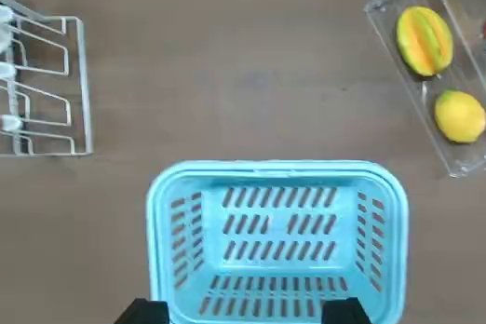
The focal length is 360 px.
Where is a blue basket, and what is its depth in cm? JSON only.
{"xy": [170, 244], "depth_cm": 48.2}
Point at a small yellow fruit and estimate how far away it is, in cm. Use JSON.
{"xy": [459, 116], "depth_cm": 53.4}
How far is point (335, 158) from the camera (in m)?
0.61
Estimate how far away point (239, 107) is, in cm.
60.5
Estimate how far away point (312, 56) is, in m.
0.59
